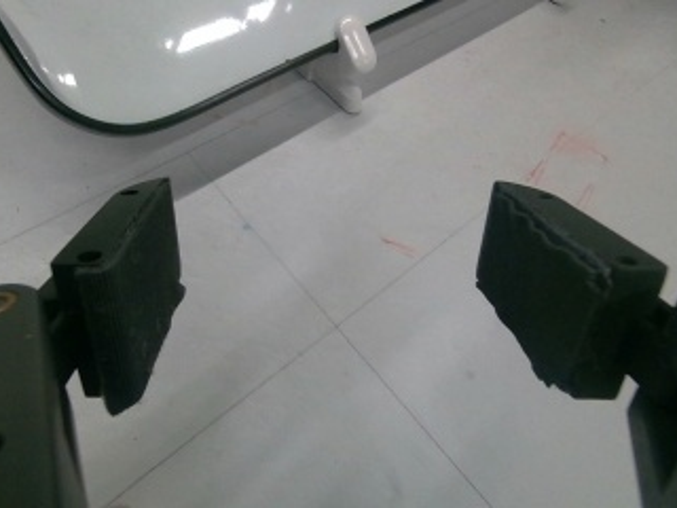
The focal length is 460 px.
- Which is at less depth: pixel [553, 58] or the clip at [356, 43]?
- the clip at [356, 43]
- Depth to pixel [136, 286], please.
- approx. 8.0 centimeters
- Find the distance between pixel [506, 358] and the camera.
- approx. 16.4 centimeters
- As seen in the photo, which lies farther from the camera: pixel [22, 295] or pixel [517, 151]?
- pixel [517, 151]
- Is pixel [212, 248] less than 10 centimeters away from where the picture was taken? (Y/N)
- N
